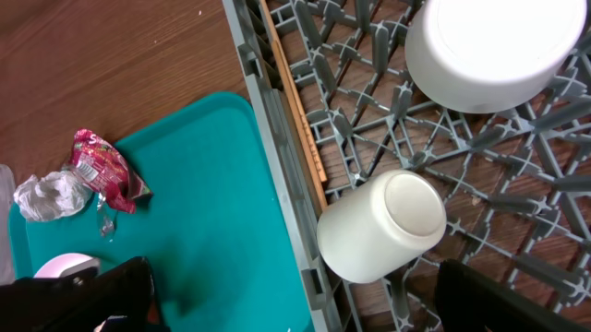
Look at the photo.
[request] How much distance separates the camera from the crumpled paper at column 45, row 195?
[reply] Somewhere near 0.382 m.
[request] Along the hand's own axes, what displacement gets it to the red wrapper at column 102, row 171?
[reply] It's 0.244 m left, 0.093 m down and 0.267 m forward in the gripper's frame.
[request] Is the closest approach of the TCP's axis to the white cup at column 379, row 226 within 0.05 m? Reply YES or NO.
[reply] NO
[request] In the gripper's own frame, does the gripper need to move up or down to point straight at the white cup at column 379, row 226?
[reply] In the gripper's frame, pointing straight at the white cup at column 379, row 226 requires the gripper to move down.
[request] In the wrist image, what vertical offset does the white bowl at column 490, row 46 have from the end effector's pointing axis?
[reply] Should be 0.060 m up.
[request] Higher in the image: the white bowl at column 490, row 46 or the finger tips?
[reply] In the image, the white bowl at column 490, row 46 appears higher than the finger tips.
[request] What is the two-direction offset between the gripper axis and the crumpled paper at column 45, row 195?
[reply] Shift 0.319 m left and 0.124 m down.
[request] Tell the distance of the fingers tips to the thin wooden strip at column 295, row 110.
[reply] About 0.236 m.
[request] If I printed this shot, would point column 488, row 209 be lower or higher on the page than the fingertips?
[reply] Point column 488, row 209 is higher in the shot.
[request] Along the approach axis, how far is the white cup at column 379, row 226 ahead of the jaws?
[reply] 0.086 m or so.
